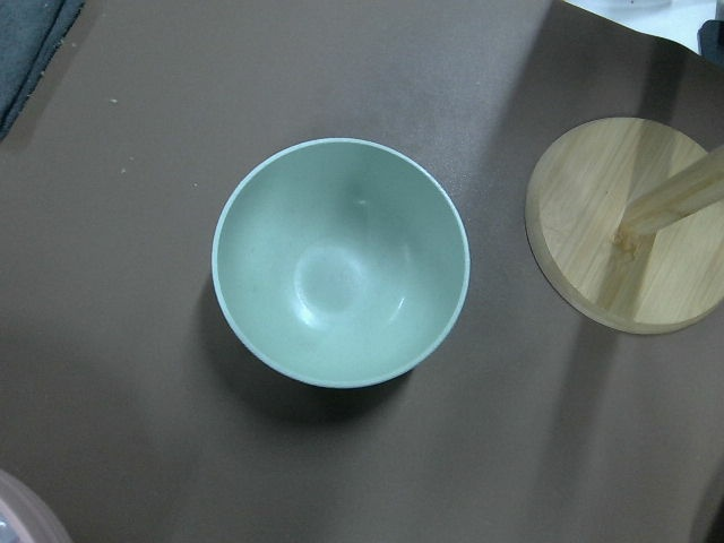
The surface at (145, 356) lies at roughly 30.5 cm from the camera.
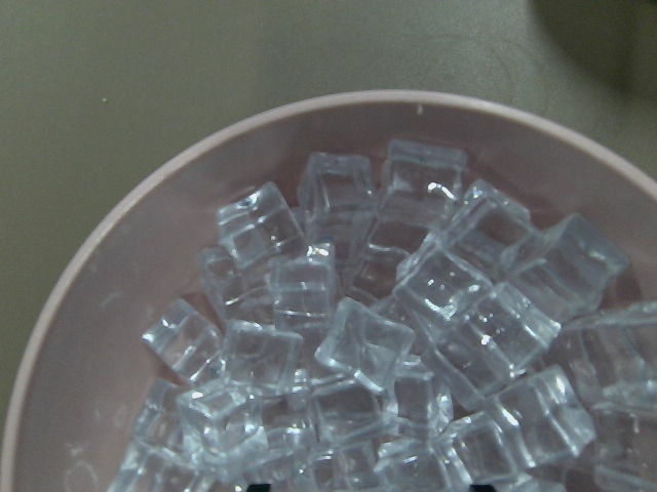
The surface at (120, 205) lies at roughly 12.8 cm from the camera.
